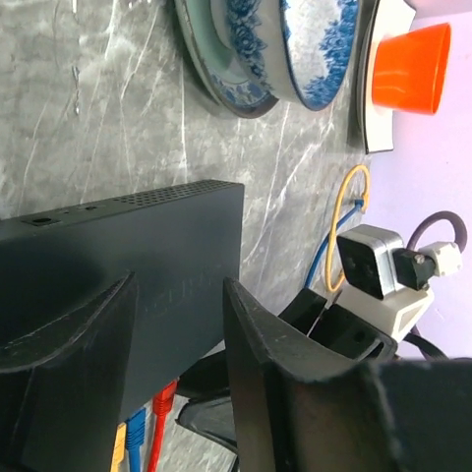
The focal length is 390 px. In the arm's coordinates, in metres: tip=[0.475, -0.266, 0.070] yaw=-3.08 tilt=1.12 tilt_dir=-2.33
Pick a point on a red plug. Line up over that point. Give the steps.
Red plug: pixel (160, 412)
Where the gripper would land: (130, 272)
Offset right in the picture ≈ 0.045 m
Offset up in the picture ≈ -0.104 m
Picture right, in the arm's axes = (cos(yaw), sin(yaw)) = (cos(-3.08), sin(-3.08)) = (-0.998, -0.062)
Picture up, in the arm's axes = (-sin(yaw), cos(yaw)) = (0.062, -0.998)
Move = offset right × picture right + offset up × picture up = 0.045 × (-0.998, -0.062) + (-0.104) × (0.062, -0.998) = (-0.051, 0.101) m
Target = tip + move = (0.475, -0.266) + (-0.051, 0.101) = (0.424, -0.165) m
Distance to move = √((-0.051)² + 0.101²) = 0.113 m
Lined up to begin with (within 0.02 m)? 0.113 ≥ 0.02, so no
